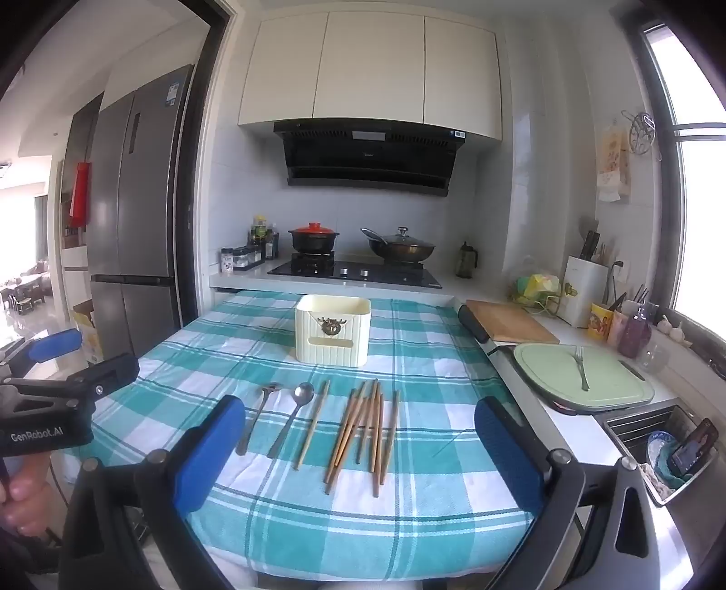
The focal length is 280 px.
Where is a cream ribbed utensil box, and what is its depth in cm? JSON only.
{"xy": [331, 326], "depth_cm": 58.7}
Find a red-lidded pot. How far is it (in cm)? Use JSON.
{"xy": [313, 238], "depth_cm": 125.8}
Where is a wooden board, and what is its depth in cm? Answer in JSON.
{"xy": [505, 322], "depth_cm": 73.4}
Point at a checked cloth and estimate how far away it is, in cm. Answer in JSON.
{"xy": [444, 515], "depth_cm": 27.0}
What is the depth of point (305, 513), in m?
0.27
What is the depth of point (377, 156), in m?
1.27
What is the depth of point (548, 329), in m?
0.77
